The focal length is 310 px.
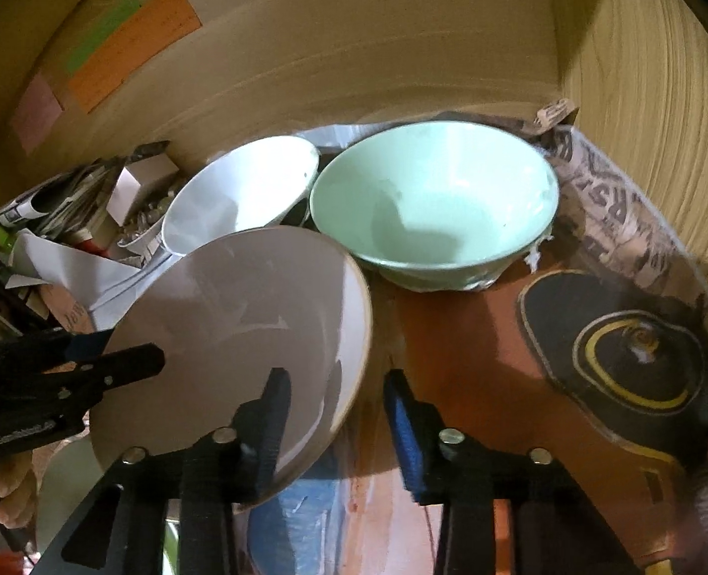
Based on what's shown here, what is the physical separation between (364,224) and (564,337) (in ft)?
0.457

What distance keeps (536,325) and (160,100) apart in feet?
1.287

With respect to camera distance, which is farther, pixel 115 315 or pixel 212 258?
pixel 115 315

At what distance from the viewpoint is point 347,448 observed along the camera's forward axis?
5.02 inches

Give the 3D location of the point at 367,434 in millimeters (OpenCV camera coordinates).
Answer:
(7, 68, 130)

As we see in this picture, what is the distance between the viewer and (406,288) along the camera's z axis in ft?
0.581

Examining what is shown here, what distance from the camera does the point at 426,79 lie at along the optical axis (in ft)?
0.752

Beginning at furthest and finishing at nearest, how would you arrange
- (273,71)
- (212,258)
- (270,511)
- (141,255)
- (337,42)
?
(141,255), (273,71), (337,42), (212,258), (270,511)

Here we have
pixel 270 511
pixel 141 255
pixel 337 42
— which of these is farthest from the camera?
pixel 141 255

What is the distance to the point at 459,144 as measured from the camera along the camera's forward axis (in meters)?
0.195

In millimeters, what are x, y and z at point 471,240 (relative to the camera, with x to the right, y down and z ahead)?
(76, -31, 187)

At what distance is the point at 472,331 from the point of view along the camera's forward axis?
5.89 inches

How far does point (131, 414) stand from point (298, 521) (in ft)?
0.341

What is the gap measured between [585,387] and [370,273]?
0.141 metres

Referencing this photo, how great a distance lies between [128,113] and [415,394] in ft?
1.320

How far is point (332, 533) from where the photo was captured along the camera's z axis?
0.101 m

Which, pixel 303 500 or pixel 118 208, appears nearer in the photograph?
pixel 303 500

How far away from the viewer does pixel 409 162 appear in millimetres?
213

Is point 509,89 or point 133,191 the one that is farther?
point 133,191

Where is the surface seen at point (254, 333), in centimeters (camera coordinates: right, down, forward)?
(-5.8, 2.7, 17.1)

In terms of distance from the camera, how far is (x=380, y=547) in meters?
0.091

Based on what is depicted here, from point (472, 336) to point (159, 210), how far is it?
31.3 centimetres

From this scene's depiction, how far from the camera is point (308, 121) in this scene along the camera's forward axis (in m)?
0.274
